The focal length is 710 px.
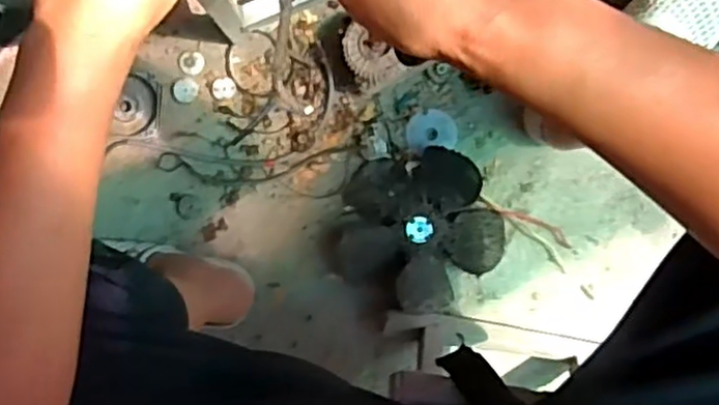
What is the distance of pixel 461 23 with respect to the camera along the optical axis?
12.38 inches

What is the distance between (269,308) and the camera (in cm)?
87.4

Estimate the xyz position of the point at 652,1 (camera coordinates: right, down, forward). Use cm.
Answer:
(31.0, -21.6, 80.6)

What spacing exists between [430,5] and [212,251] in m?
0.608

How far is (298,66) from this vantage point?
0.852 m

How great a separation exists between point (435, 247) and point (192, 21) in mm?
404

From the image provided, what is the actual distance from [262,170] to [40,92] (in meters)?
0.570

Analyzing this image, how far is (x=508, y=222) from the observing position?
2.859 ft

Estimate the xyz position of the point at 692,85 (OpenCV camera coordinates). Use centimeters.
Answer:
(13.1, -4.7, 30.1)

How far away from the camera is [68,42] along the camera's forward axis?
299mm

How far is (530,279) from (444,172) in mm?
171

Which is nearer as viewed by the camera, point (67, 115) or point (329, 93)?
point (67, 115)

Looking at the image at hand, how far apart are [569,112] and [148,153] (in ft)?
2.101

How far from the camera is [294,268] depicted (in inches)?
34.33

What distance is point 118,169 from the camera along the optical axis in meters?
0.850

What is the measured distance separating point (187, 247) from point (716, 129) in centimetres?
67.2

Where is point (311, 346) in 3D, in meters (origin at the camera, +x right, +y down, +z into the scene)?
(-0.060, 0.176, 0.868)

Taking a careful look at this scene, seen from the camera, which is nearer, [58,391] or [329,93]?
[58,391]

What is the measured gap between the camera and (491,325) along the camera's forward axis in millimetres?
867

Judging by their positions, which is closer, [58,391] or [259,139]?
[58,391]

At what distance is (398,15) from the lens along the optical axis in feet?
1.077
